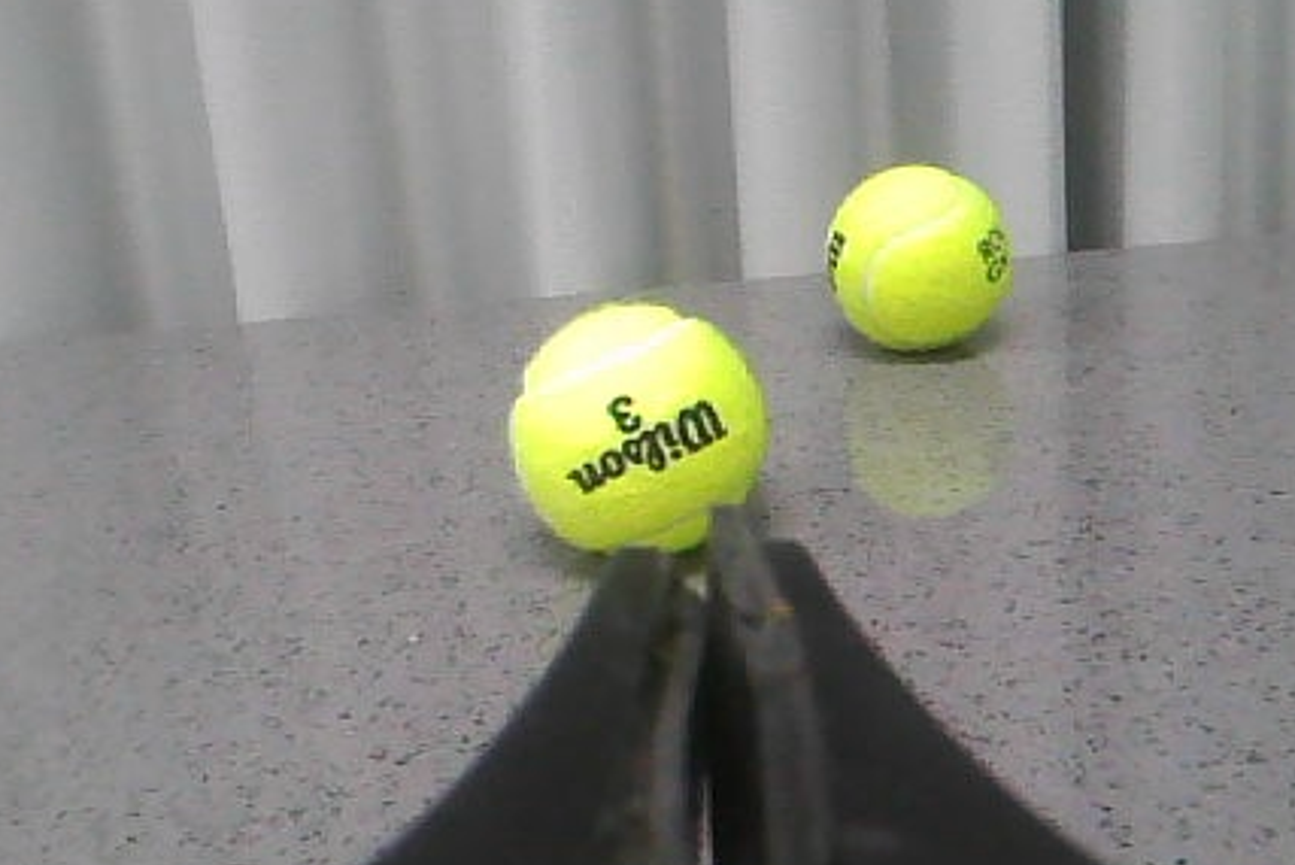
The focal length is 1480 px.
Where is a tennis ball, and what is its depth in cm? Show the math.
Position in the image: (641, 408)
Edge pixels: (511, 427), (765, 427)
Size in the image = 765 − 511 = 254 px
Actual size ≈ 6.7 cm
Distance = focal length × actual size ÷ size in the image = 1480 × 6.7 ÷ 254 = 39.0 cm
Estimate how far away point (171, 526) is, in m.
0.46
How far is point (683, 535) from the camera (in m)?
0.39
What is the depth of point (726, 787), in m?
0.11
